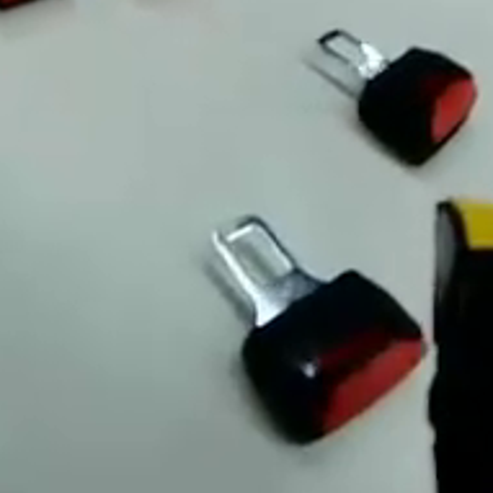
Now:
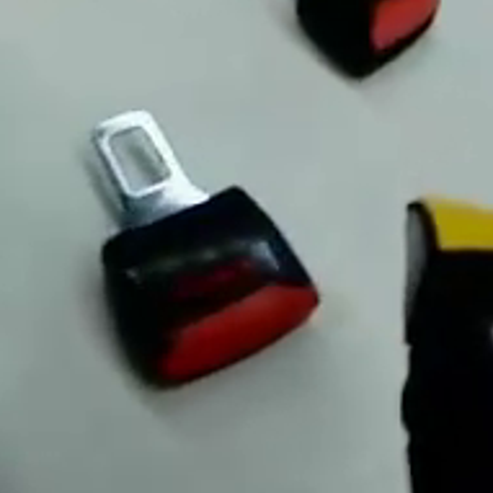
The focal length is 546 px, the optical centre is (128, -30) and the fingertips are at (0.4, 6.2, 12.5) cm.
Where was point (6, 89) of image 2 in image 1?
[109, 198]
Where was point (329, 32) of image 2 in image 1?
[390, 128]
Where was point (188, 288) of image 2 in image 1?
[325, 359]
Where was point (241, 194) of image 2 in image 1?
[357, 276]
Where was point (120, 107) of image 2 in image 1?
[226, 212]
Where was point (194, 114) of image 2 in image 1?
[288, 211]
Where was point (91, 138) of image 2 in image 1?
[209, 242]
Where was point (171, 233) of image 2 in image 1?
[304, 316]
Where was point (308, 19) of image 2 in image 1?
[369, 118]
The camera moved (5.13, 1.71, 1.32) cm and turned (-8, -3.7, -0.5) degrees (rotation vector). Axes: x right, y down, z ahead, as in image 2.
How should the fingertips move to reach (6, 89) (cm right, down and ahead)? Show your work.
Same point in image 1: (109, 198)
Lens distortion: significant, but it mostly cancels in the depth
With the camera's turn undone = (109, 198) rotated by (8, 3.7, 0.5) degrees = (143, 113)
Parallax in x = 143 - 6 = 137 px
Pixels from centre = 143 - 128 = 15 px
Depth = (focal length * move right - pixels from centre * move ahead) / parallax = (546 * 5.13 - 15 * 1.32) / 137 = (2800.98 - 19.8) / 137 = 2781.18 / 137 = 20.3 cm
Right of the camera: about -4.7 cm
Down from the camera: about 4.6 cm
From the fingertips = (right, down, depth) - fingertips = (-4.7, 4.6, 20.3) - (0.4, 6.2, 12.5) = (-5.1, -1.6, 7.8) cm
Would closing now pinch that exact spot? no
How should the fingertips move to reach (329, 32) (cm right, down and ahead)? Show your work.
Same point in image 1: (390, 128)
Lens distortion: too large to triangulate
Estimated depth: about 20.1 cm
Right of the camera: about 7.8 cm
Down from the camera: about 2.4 cm
From the fingertips = (right, down, depth) - fingertips = (7.8, 2.4, 20.1) - (0.4, 6.2, 12.5) = (7.4, -3.8, 7.6) cm
Would closing now pinch that exact spot? no
